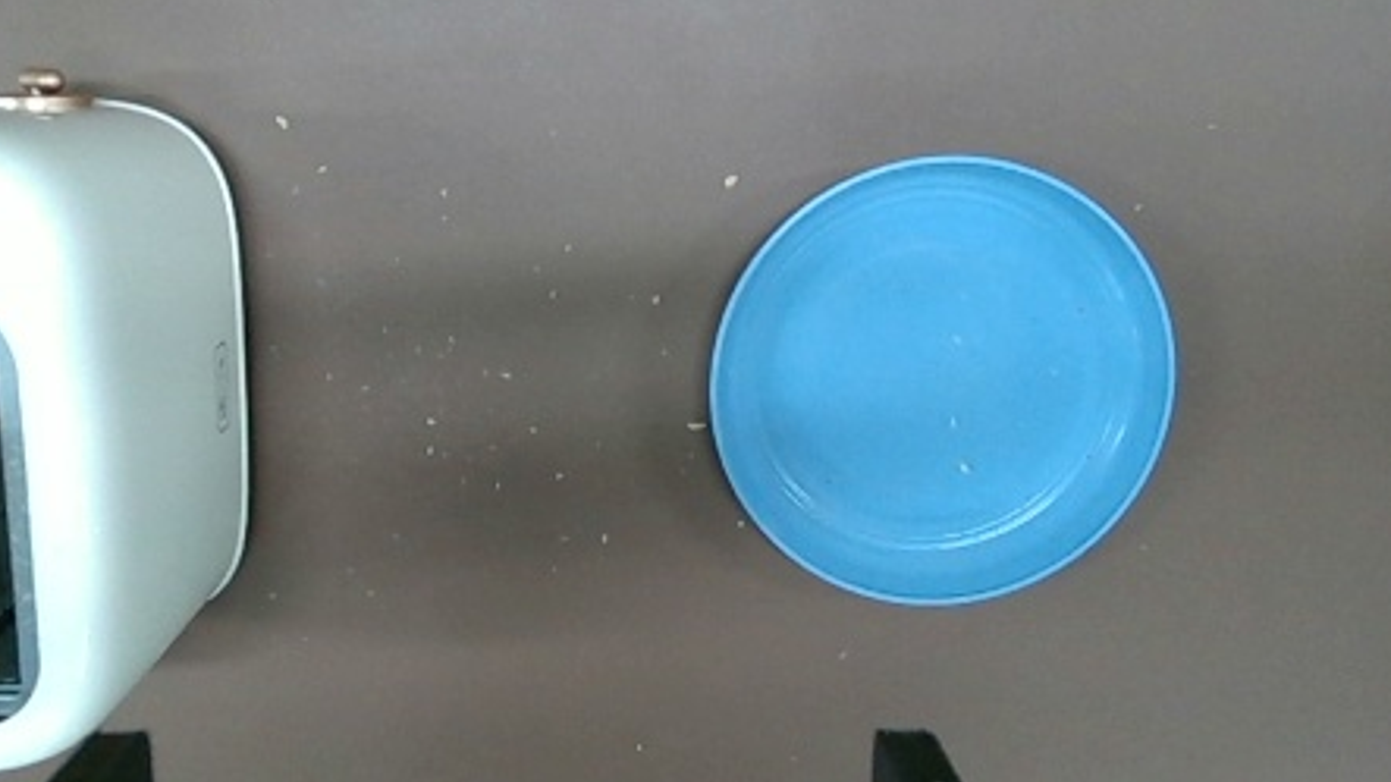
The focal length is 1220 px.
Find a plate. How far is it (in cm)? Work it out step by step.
Position in the image: (943, 369)
Edges: (711, 380), (1172, 380)
Size in pixels = 1172 - 711 = 461 px
True size: about 19.9 cm
Depth = focal length * true size / size in pixels = 1220 * 19.9 / 461 = 52.7 cm
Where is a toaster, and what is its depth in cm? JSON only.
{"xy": [29, 252], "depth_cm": 38.1}
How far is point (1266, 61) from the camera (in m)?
0.515
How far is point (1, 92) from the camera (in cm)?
53.0
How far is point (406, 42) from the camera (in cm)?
52.2
